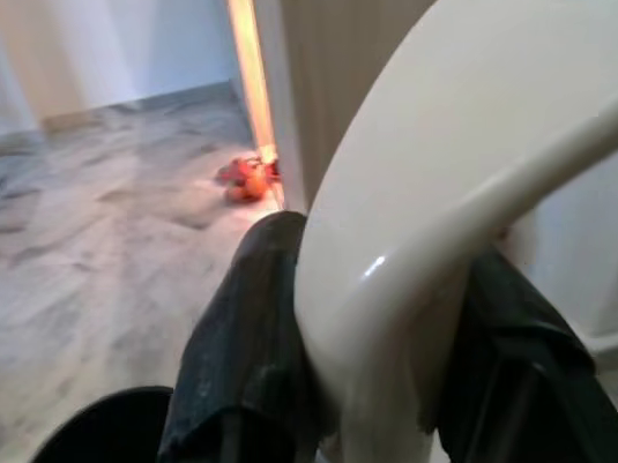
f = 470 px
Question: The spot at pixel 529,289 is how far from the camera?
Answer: 69 millimeters.

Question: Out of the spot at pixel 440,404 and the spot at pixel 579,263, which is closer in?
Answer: The spot at pixel 440,404.

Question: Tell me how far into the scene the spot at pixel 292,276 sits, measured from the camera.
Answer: 66 millimeters.

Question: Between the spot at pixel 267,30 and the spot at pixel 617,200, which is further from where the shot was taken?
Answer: The spot at pixel 267,30.

